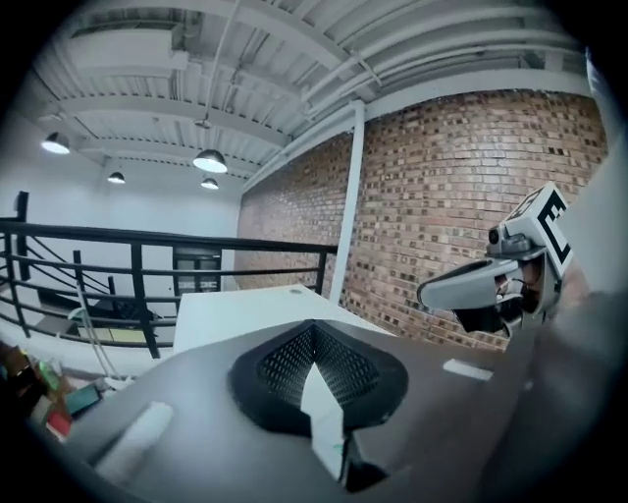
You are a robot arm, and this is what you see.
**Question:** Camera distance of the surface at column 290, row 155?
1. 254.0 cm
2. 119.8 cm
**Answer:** 1

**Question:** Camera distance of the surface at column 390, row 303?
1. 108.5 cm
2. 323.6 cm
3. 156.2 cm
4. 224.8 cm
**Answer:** 1

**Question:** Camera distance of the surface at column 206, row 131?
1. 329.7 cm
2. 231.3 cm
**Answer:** 2

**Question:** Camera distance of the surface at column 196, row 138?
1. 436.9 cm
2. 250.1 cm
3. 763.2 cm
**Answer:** 2

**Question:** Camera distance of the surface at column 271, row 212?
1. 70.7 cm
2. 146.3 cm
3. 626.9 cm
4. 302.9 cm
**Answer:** 4

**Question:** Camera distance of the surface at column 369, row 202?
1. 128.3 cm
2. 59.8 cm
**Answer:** 1

